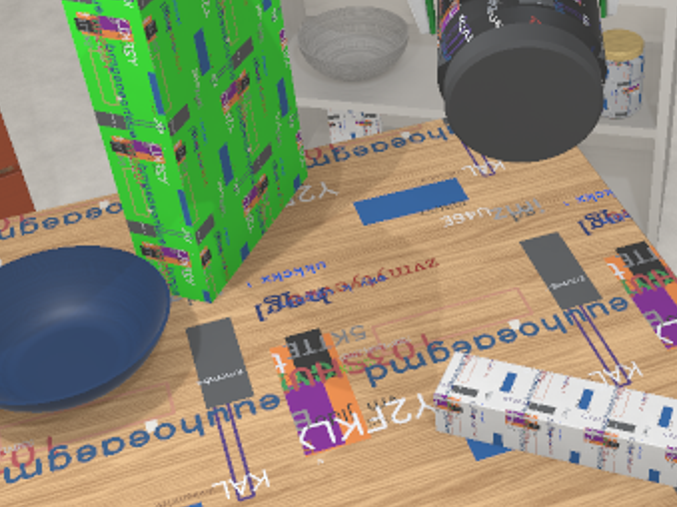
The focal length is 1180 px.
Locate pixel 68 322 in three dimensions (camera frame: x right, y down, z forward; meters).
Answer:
(-0.208, 0.054, 0.949)

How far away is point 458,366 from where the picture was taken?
81.8 cm

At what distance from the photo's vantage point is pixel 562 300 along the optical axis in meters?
0.912

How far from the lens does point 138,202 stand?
2.993 feet

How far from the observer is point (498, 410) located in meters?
0.783

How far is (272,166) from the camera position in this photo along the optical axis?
39.62 inches

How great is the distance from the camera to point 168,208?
35.53 inches

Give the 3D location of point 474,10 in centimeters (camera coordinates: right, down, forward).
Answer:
(5.6, -9.9, 48.0)

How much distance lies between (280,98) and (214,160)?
109mm

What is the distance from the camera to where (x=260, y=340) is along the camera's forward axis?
0.916 metres

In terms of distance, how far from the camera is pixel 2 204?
1830mm

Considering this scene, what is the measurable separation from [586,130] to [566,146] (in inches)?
0.47
